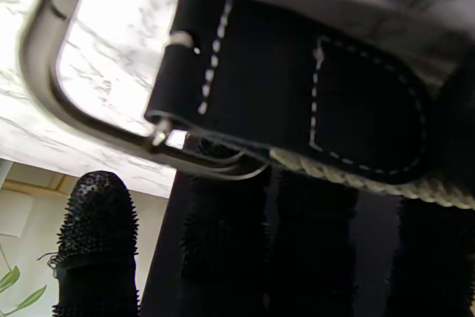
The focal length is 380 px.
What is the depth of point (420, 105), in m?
0.088
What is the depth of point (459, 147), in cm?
7.6
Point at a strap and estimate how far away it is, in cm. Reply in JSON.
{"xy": [279, 84], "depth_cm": 7.5}
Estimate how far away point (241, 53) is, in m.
0.073
